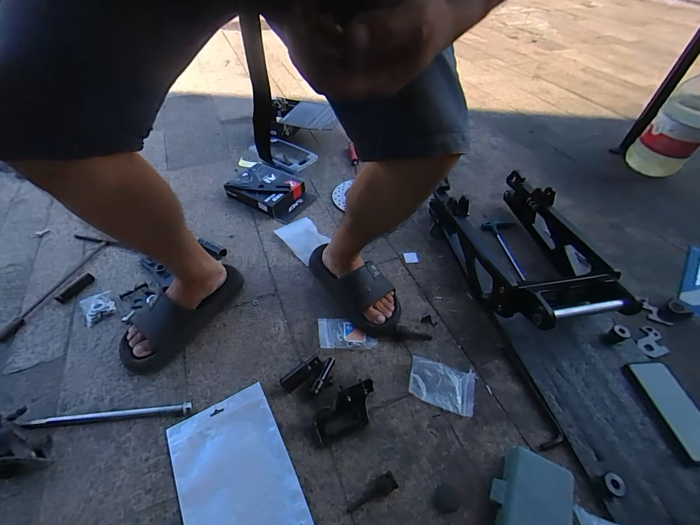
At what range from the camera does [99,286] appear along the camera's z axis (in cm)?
70.6

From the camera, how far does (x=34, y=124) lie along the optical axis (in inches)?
12.61

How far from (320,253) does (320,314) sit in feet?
0.495

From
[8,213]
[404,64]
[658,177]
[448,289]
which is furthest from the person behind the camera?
[658,177]

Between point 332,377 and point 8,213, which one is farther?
point 8,213

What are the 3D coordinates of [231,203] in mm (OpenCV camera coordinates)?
(-336, -167, 914)

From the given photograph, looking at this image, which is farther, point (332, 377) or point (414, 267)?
point (414, 267)

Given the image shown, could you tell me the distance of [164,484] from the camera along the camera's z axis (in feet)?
1.560

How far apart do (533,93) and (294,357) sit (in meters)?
1.545

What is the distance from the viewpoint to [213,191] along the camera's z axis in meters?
0.941

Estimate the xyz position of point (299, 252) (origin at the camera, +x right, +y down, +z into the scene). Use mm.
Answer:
(-122, -23, 784)

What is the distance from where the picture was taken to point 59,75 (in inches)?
12.82

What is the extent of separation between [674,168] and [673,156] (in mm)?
75

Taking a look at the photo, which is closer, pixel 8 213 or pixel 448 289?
pixel 448 289

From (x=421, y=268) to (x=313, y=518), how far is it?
52.4 centimetres

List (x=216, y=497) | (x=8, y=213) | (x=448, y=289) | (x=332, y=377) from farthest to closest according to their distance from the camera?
1. (x=8, y=213)
2. (x=448, y=289)
3. (x=332, y=377)
4. (x=216, y=497)

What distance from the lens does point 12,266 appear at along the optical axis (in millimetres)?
734

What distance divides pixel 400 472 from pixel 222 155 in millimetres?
1042

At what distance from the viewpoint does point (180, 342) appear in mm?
615

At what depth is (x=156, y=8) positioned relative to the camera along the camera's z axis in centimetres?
34.3

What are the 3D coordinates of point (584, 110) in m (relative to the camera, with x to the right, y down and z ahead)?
(0.913, -0.590, 1.257)

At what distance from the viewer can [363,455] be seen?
0.510 meters

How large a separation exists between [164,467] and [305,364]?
0.255 meters
